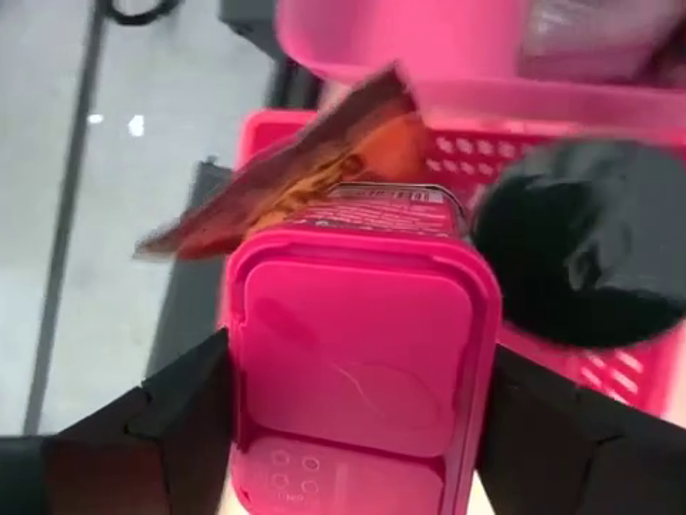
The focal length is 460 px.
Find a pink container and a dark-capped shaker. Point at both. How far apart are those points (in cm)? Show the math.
Pink container: pixel (355, 358), depth ≈ 8.0 cm
Dark-capped shaker: pixel (595, 243), depth ≈ 8.7 cm
Difference in the image plane ≈ 5.1 cm
Depth difference = 8.7 - 8.0 = 0.7 cm
Straight-line distance = sqrt(difference in the image plane^2 + depth difference^2) = sqrt(5.1^2 + 0.7^2) = 5.1 cm
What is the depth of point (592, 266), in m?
0.09
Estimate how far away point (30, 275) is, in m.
1.57
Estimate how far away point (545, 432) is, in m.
0.07
